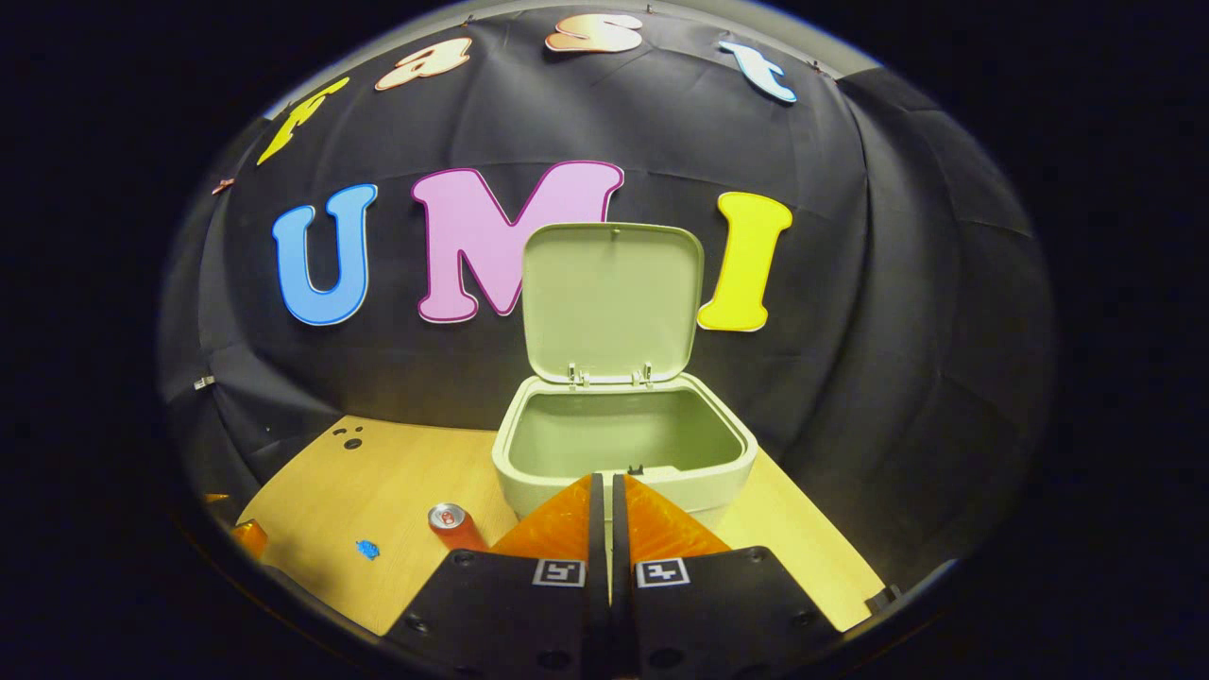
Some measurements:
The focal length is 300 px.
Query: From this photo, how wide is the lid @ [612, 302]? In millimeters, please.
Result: 189 millimeters
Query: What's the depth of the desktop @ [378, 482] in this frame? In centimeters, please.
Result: 42.1 centimeters
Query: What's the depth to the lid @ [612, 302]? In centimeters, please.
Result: 31.1 centimeters
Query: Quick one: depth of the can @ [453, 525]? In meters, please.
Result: 0.271 meters
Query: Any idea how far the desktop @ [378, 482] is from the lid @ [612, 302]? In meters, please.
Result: 0.591 meters
